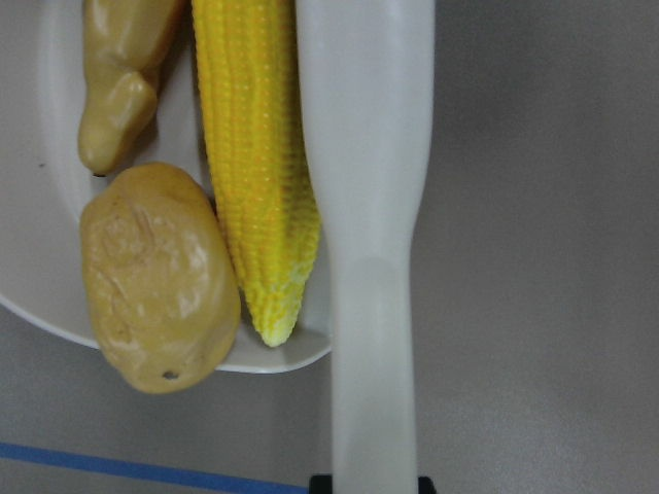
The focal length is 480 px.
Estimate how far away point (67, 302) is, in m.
0.215
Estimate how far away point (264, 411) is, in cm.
25.5
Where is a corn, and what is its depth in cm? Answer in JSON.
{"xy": [269, 216], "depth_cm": 17.9}
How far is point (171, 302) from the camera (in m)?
0.168
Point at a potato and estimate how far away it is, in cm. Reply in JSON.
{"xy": [163, 298], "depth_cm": 16.8}
